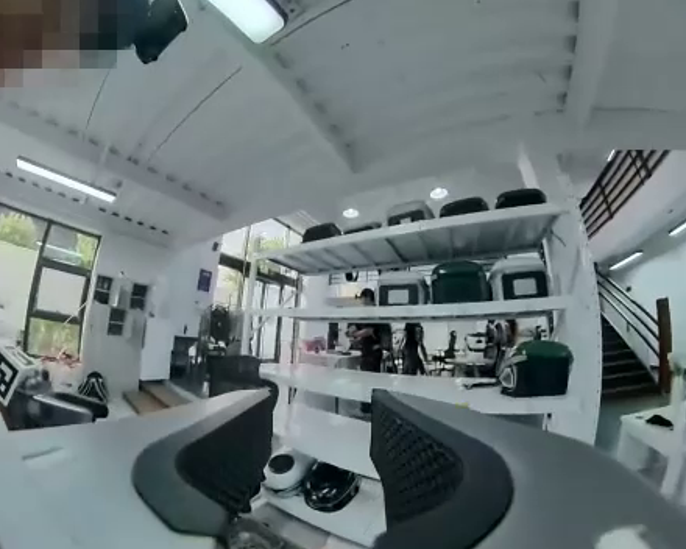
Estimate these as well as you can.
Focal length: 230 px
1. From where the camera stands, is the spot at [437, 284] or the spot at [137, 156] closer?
spot at [437, 284]
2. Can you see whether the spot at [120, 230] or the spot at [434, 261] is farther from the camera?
spot at [120, 230]
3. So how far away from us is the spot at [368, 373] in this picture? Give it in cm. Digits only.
162
